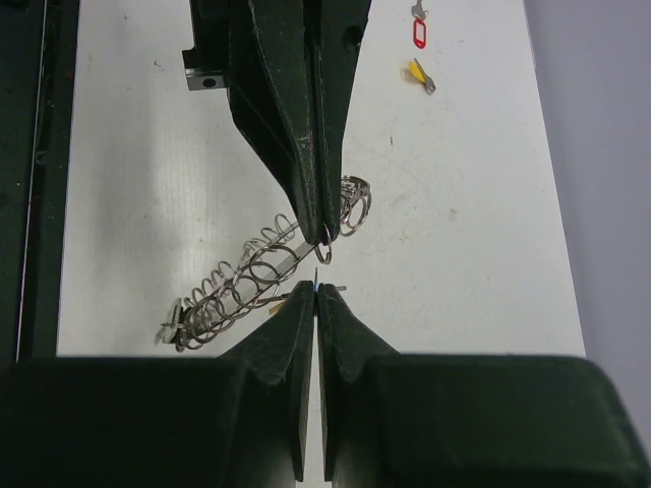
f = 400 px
Operator: How far does the camera sit from the point at (387, 168)?
a) 22.5 cm
b) 237.7 cm
c) 49.4 cm
d) 108.4 cm
Robot: c
Operator: For this image, is the point at (444, 153) less than 38 cm away from the camera?
a) Yes
b) No
Robot: b
Operator: Please report the distance between the lens and the point at (304, 278).
a) 40.9 cm
b) 27.0 cm
Robot: a
Operator: If you stretched a string from the point at (145, 235) straight to the point at (444, 153), how long would it be?
a) 21.3 cm
b) 39.9 cm
Robot: b
